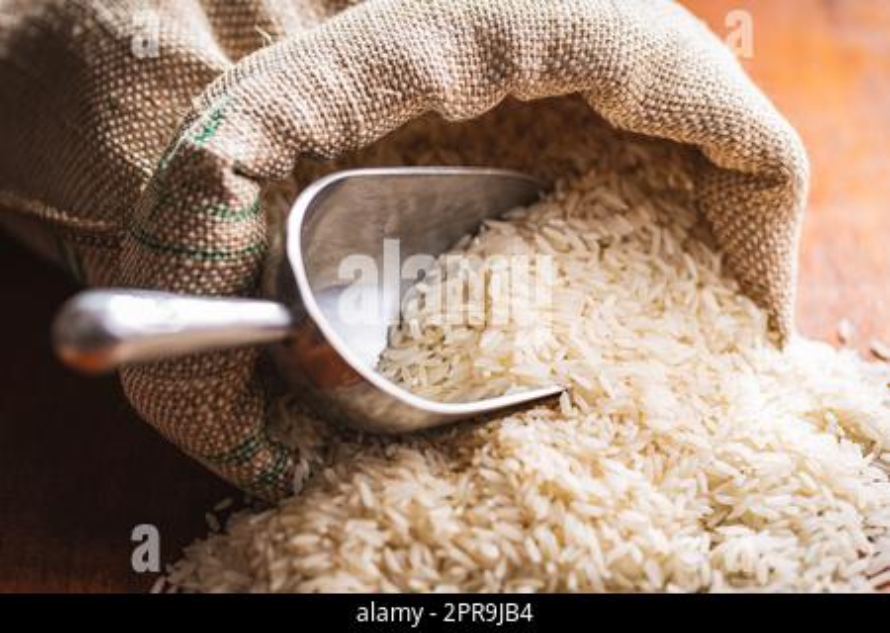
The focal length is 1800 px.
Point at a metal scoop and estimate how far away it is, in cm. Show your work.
Pixel: (319, 295)
Endpoints: (74, 366), (536, 196)
Apparent size = sqrt((536 - 74)**2 + (366 - 196)**2) = 492 px
Real size ~ 12.2 cm
Depth = focal length * real size / apparent size = 1800 * 12.2 / 492 = 44.6 cm
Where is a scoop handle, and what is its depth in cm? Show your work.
Pixel: (159, 327)
Endpoints: (54, 333), (291, 319)
Apparent size = sqrt((291 - 54)**2 + (333 - 319)**2) = 237 px
Real size ~ 5.3 cm
Depth = focal length * real size / apparent size = 1800 * 5.3 / 237 = 40.3 cm
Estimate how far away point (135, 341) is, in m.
0.40
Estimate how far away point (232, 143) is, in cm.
44.3
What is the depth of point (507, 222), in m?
0.51
